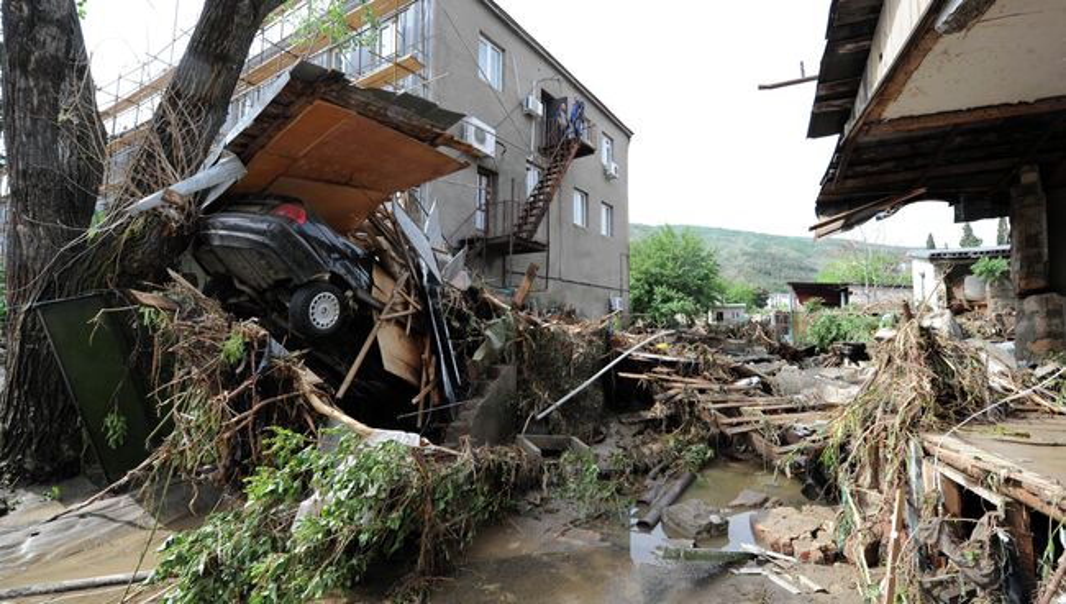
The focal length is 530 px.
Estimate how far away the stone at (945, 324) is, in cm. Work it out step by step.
Endpoints: (924, 316), (964, 338)
Actual span ≈ 42.7 cm
Span in pixels = √((964 − 924)² + (338 − 316)²) = 46 px
Depth = focal length × actual span / span in pixels = 530 × 42.7 / 46 = 492.0 cm
